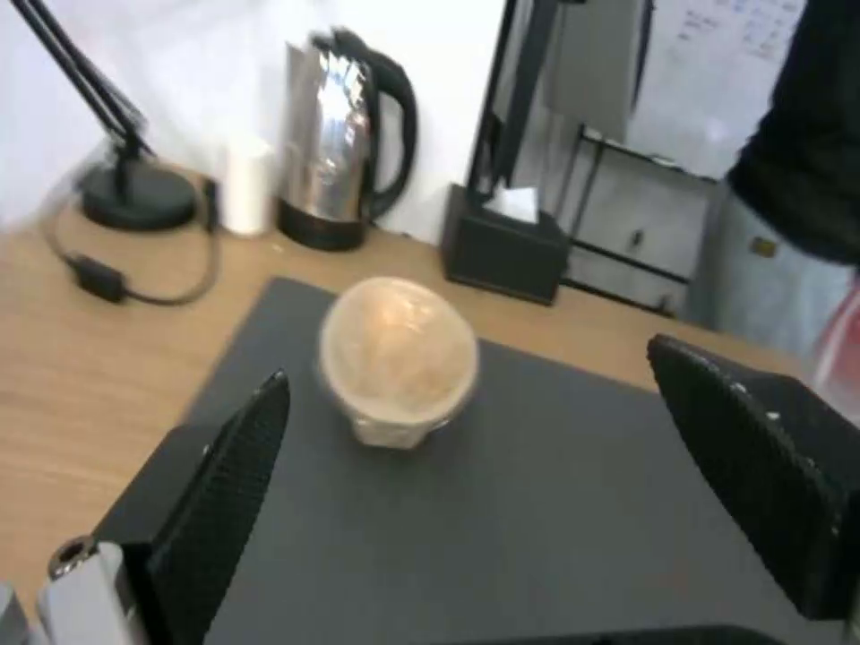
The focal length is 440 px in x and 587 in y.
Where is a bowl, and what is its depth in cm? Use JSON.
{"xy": [398, 358], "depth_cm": 48.3}
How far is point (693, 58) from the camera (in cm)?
237.2
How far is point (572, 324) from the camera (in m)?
0.751
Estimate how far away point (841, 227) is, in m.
0.977
